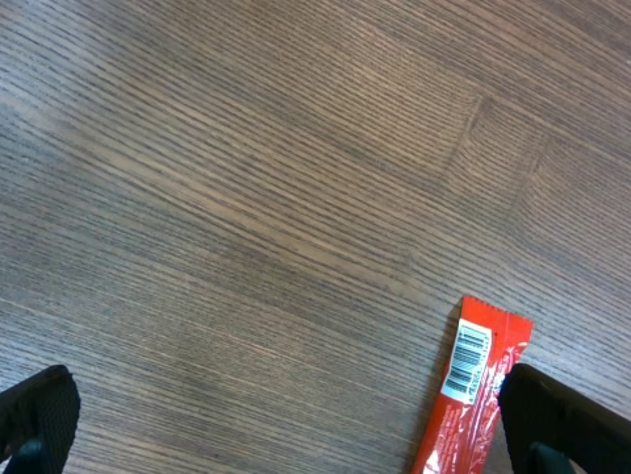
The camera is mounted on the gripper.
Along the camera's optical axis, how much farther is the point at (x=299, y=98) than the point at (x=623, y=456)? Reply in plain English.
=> The point at (x=299, y=98) is 4.0 inches farther back.
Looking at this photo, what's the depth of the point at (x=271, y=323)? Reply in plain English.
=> About 6.6 inches from the camera.
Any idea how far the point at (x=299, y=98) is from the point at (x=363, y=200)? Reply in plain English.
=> 1.9 inches or so.
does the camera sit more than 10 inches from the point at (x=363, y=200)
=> No.
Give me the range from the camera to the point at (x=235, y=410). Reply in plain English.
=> Its depth is about 6.6 inches.
